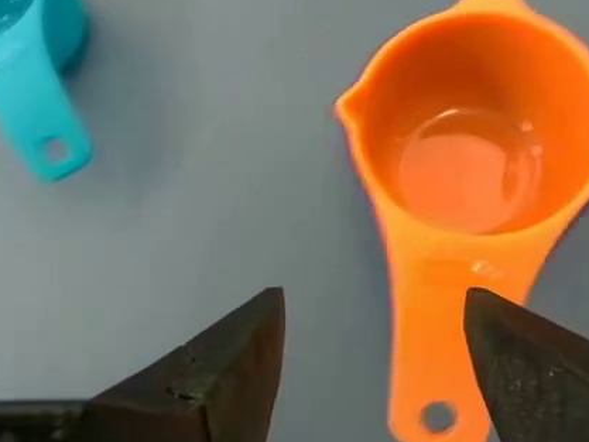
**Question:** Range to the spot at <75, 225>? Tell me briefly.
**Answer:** 0.231 metres from the camera.

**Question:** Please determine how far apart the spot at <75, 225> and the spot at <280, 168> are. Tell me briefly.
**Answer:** Close to 0.104 metres.

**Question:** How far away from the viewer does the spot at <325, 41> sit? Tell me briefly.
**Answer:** 0.223 metres from the camera.

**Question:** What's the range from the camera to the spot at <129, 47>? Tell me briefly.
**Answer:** 0.250 metres from the camera.

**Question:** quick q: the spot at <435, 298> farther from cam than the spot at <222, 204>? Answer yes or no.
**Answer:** No.

